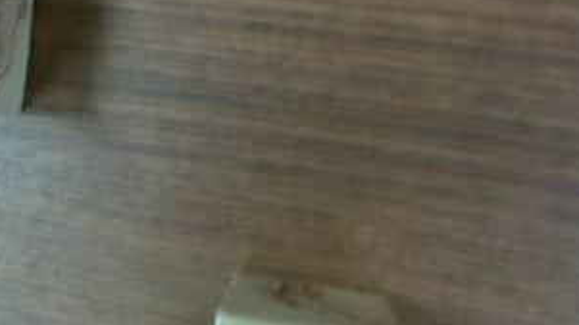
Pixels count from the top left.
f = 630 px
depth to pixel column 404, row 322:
5.1 inches
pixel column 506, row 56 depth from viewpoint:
5.0 inches
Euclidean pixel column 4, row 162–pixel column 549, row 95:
4.4 inches
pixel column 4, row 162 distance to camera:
5.1 inches
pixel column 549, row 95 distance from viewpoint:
5.0 inches
